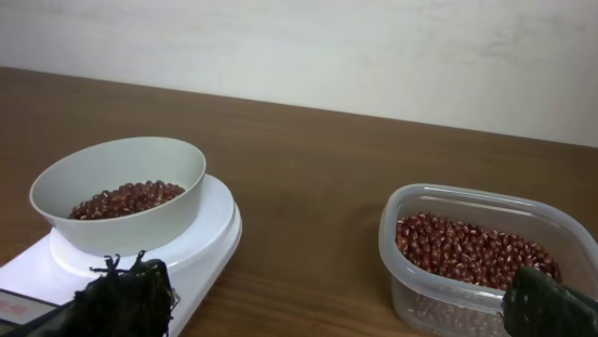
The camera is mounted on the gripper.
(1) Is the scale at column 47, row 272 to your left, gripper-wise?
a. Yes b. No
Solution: a. Yes
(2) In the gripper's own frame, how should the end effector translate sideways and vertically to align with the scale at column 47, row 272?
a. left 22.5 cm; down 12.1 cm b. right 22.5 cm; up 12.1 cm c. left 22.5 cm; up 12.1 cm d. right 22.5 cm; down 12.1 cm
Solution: a. left 22.5 cm; down 12.1 cm
